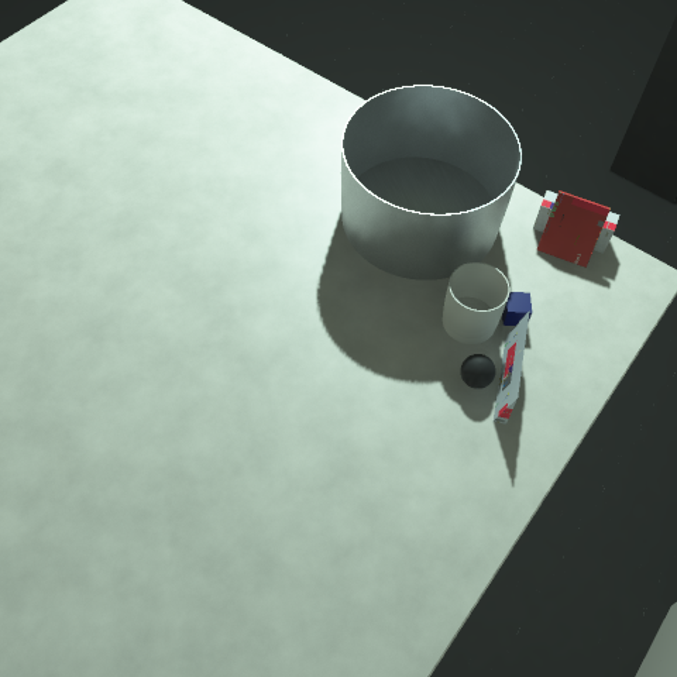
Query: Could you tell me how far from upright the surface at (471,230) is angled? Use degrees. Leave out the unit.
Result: 1
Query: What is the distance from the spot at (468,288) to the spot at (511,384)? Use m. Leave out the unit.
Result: 0.155
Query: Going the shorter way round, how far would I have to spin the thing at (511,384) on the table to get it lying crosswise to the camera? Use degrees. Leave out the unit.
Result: 77
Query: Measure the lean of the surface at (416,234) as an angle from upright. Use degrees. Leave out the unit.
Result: 1
